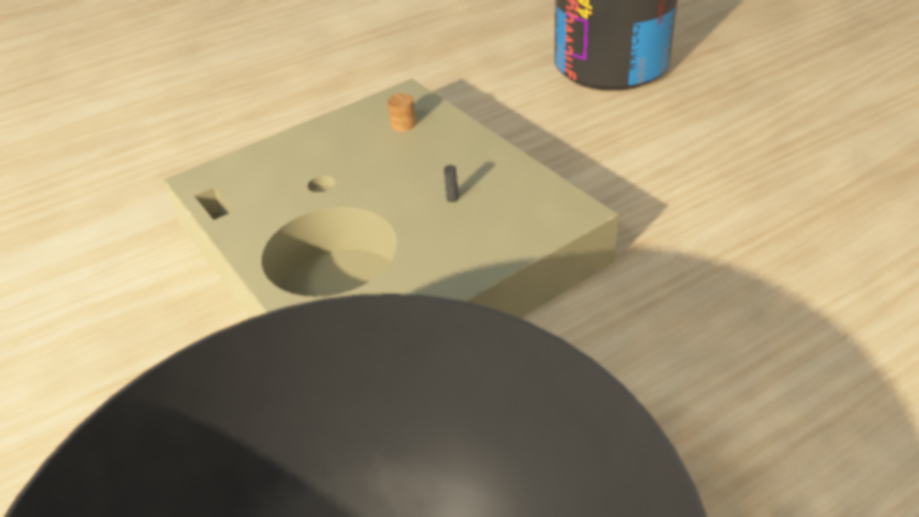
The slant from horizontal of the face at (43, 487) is 89°.
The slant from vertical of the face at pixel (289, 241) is 0°.
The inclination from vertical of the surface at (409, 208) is 90°.
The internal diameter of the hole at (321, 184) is 0.4 in.
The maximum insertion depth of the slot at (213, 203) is 0.4 in.
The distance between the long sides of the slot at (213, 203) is 0.3 in.
